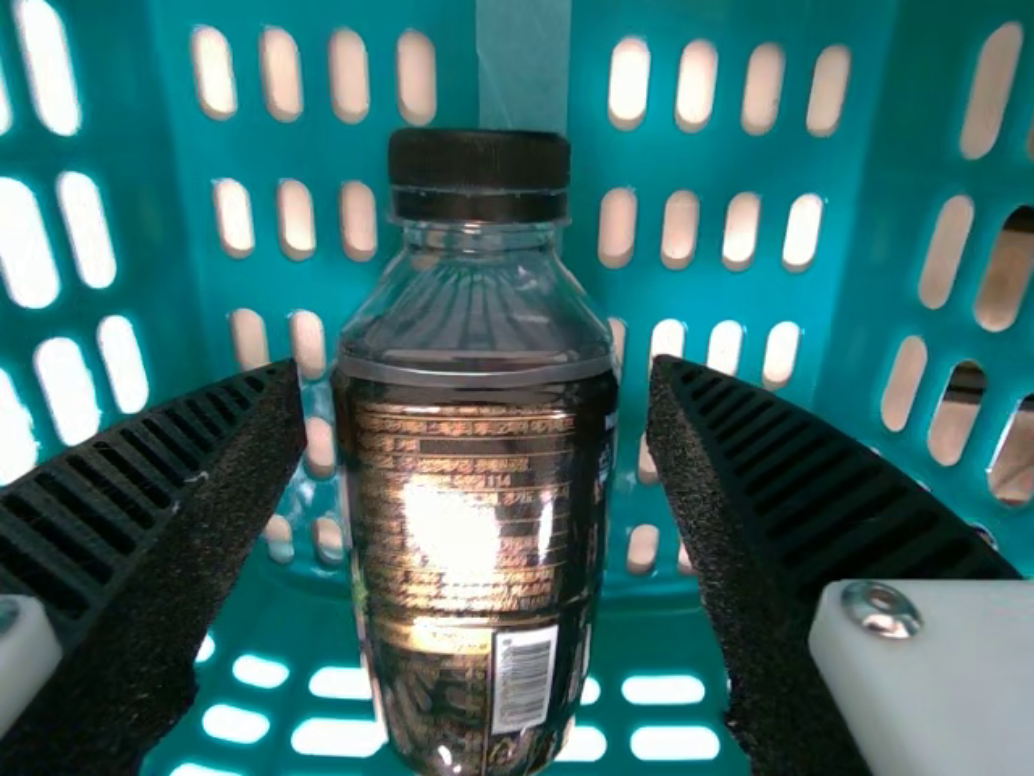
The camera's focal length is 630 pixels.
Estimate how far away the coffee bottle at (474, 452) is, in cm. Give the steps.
True span ≈ 5.8 cm
Edge pixels: (338, 452), (613, 452)
Span in pixels = 613 − 338 = 275 px
Distance = focal length × true span ÷ span in pixels = 630 × 5.8 ÷ 275 = 13.3 cm
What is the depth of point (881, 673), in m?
0.061
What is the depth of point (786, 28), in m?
0.166
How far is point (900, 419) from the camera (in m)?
0.183
